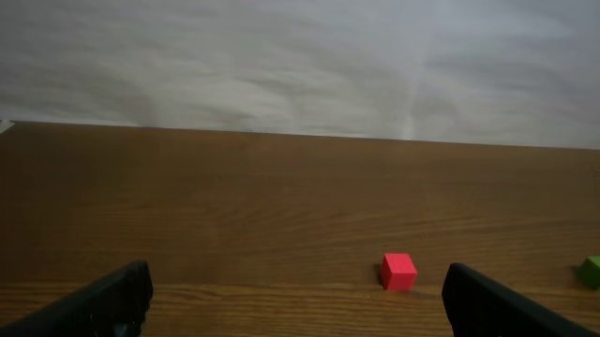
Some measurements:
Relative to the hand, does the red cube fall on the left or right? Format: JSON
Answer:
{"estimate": "right"}
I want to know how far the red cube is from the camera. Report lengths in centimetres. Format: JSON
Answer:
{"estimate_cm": 30.3}
